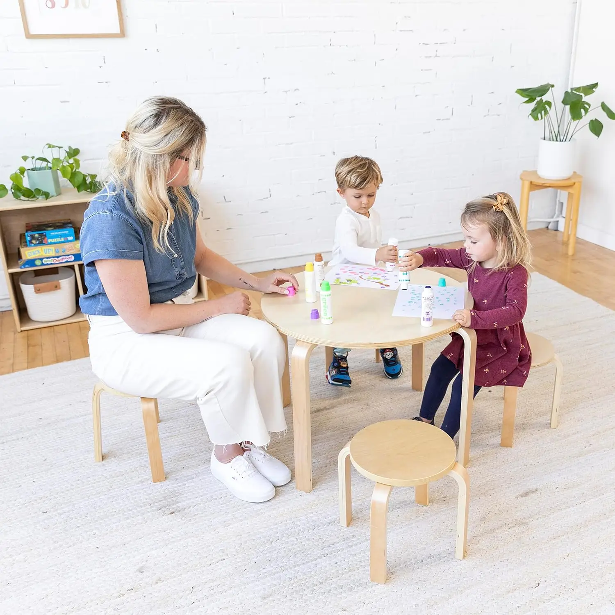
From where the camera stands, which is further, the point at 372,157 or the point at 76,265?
the point at 372,157

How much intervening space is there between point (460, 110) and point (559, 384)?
88.0 inches

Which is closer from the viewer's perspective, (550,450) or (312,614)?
(312,614)

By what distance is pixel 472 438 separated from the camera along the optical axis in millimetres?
2057

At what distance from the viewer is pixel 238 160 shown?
3.40m

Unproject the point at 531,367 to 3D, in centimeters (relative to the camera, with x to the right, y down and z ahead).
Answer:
(69, 18, 195)

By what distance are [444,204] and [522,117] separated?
719mm

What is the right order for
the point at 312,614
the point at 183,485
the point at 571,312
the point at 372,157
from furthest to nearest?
1. the point at 372,157
2. the point at 571,312
3. the point at 183,485
4. the point at 312,614

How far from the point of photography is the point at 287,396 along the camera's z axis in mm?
2289

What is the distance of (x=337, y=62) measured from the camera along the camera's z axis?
3412mm

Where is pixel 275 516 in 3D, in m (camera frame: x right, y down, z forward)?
(-0.09, 0.58, 1.75)

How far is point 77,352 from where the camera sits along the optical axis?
2.78 meters

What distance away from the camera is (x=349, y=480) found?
65.4 inches

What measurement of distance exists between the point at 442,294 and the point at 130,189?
3.11 feet

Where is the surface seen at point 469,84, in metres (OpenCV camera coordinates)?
(0.95, -1.31, 3.74)

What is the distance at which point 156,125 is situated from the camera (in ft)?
5.27

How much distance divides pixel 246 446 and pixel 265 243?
1889mm

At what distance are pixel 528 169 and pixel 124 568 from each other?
3.47 metres

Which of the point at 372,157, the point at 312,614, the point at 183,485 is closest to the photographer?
the point at 312,614

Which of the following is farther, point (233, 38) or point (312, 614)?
point (233, 38)

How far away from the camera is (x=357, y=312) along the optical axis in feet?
5.94

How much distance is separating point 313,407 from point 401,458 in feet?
2.65

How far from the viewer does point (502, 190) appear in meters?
4.04
